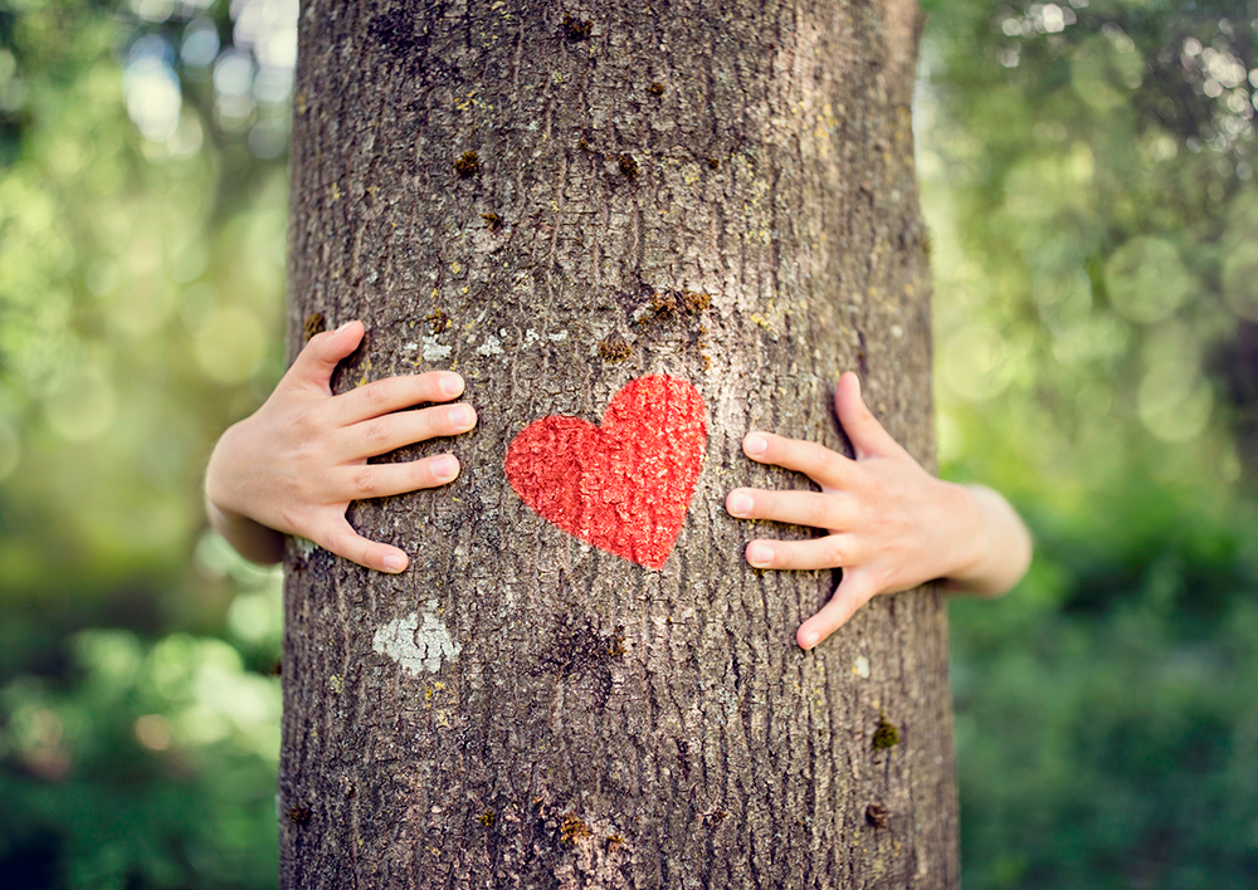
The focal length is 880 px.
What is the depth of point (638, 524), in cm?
54.7
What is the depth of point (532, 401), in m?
0.548
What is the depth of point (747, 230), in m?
0.579
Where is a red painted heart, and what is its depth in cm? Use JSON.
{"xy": [617, 468], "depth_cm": 54.8}
